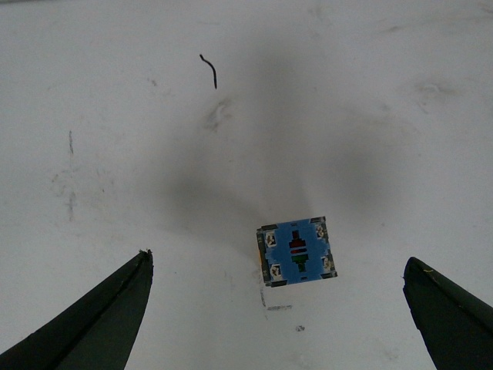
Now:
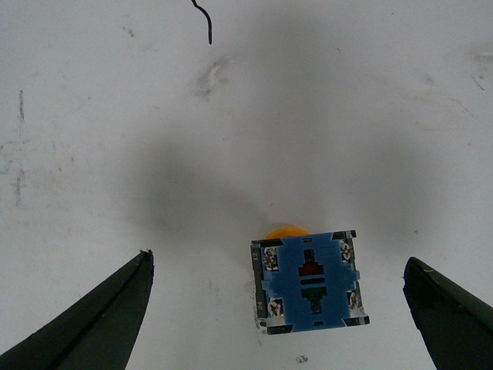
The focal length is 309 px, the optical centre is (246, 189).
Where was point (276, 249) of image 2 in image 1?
[273, 231]
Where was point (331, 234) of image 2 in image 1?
[309, 220]
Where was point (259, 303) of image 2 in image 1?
[264, 271]
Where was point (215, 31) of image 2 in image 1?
[219, 79]
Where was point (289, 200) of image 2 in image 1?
[283, 205]
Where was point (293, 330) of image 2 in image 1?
[287, 283]
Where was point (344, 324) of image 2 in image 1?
[321, 278]
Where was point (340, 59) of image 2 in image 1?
[317, 95]
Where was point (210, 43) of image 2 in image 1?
[216, 88]
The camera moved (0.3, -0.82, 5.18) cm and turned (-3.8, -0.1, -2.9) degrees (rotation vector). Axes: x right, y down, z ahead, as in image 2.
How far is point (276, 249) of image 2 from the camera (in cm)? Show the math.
Same point in image 1: (273, 231)
Lens distortion: small
Corrected for the turn = (273, 231) rotated by (3.8, 0.1, 2.9) degrees = (272, 212)
Disparity in y = 212 - 249 = -37 px
Pixels from centre = 212 - 189 = 23 px
Depth = (focal length * move down - pixels from centre * move ahead) / disparity = (309 * (-0.82) - 23 * 5.18) / (-37) = (-253.38 - 119.14) / (-37) = -372.52 / (-37) = 10.1 cm
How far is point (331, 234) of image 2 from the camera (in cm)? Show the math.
Same point in image 1: (309, 220)
Lens distortion: small
Corrected for the turn = (309, 220) rotated by (3.8, 0.1, 2.9) degrees = (308, 203)
Disparity in y = 203 - 234 = -31 px
Pixels from centre = 203 - 189 = 14 px
Depth = (focal length * move down - pixels from centre * move ahead) / disparity = (309 * (-0.82) - 14 * 5.18) / (-31) = (-253.38 - 72.52) / (-31) = -325.9 / (-31) = 10.5 cm
